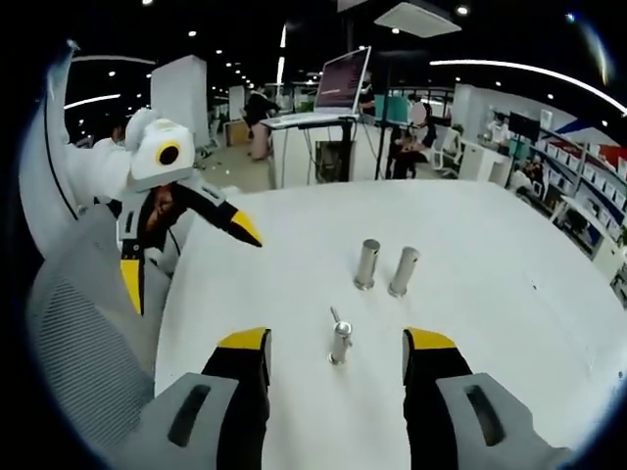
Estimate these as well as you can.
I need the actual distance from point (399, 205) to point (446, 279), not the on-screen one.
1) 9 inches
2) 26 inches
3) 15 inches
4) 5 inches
1)
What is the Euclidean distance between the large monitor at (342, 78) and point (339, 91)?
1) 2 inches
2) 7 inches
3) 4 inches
1)
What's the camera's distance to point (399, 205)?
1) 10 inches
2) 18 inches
2)
